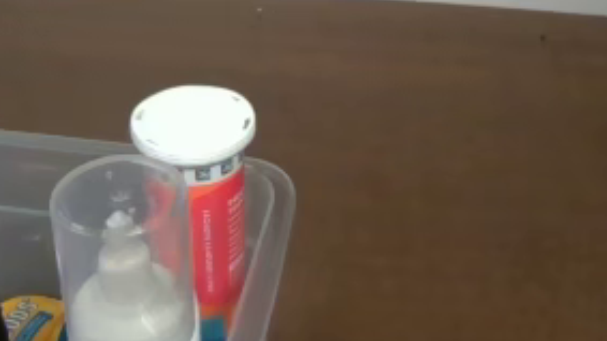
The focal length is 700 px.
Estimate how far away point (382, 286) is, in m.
0.33
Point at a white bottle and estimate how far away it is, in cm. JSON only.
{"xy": [121, 224], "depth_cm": 15.3}
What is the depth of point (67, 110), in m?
0.45
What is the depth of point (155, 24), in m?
0.56
